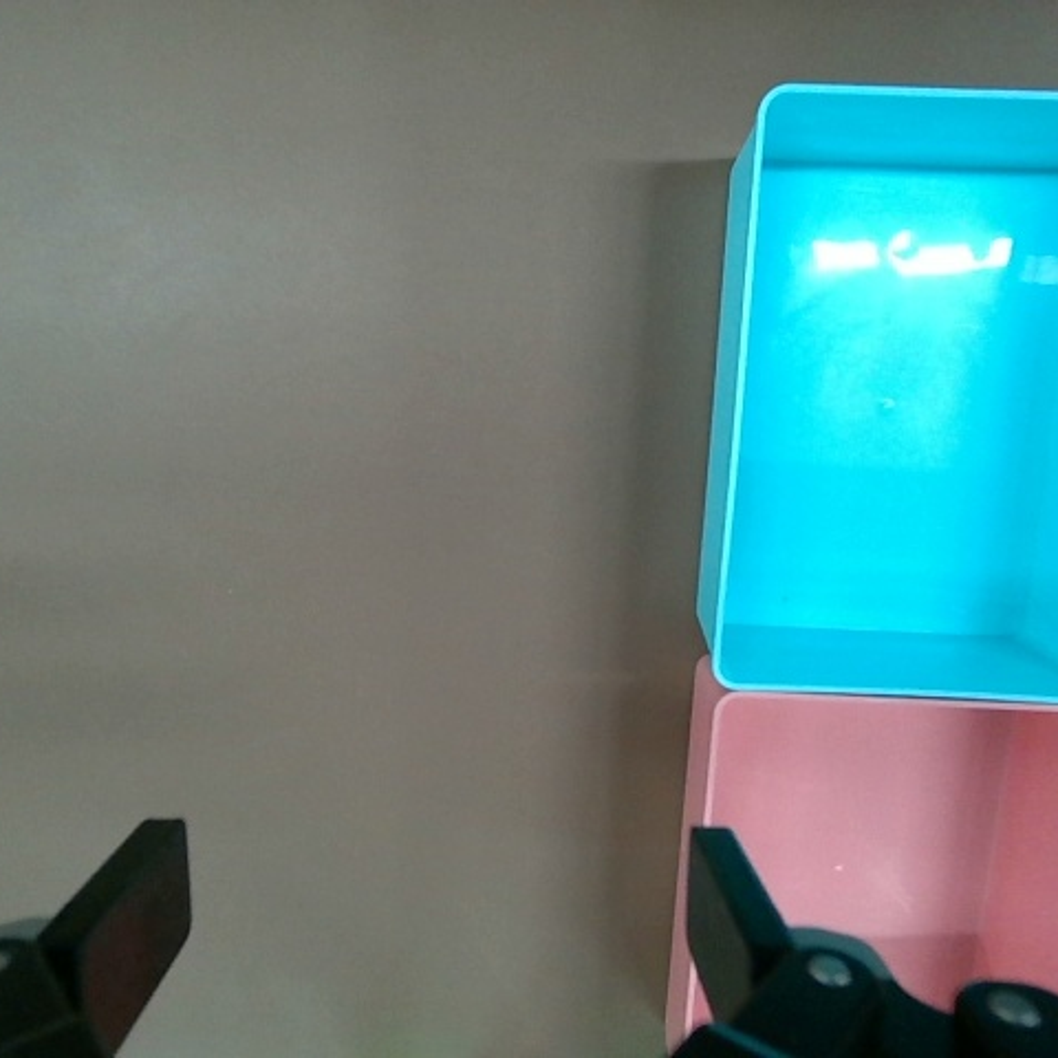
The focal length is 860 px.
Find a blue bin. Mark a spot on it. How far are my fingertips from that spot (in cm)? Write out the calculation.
Where the fingertips would meet: pixel (445, 843), depth ≈ 16.4 cm
Blue bin: pixel (964, 281), depth ≈ 52.9 cm
Ahead = object depth - fingertip depth = 52.9 - 16.4 = 36.5 cm
Right of the fingertips ≈ 30.0 cm
Down from the fingertips ≈ -21.7 cm
Straight-line distance = sqrt(ahead^2 + right^2 + down^2) = sqrt(36.5^2 + 30.0^2 + (-21.7)^2) = 52.0 cm
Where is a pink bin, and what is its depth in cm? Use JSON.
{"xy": [944, 832], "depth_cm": 59.2}
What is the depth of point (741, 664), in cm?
50.5
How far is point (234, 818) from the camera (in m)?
0.607
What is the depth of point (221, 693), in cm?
59.0
